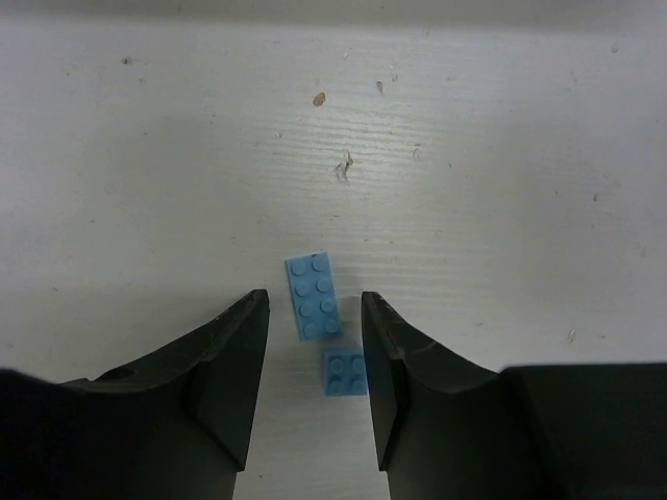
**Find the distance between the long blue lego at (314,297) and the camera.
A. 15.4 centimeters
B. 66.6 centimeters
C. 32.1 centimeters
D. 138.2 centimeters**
A

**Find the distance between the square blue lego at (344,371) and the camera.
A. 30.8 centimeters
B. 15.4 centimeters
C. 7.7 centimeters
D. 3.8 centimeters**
B

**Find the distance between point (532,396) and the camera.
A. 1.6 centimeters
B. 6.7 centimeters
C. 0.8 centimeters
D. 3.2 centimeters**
D

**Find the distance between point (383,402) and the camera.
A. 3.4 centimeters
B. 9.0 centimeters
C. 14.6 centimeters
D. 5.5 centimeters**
B

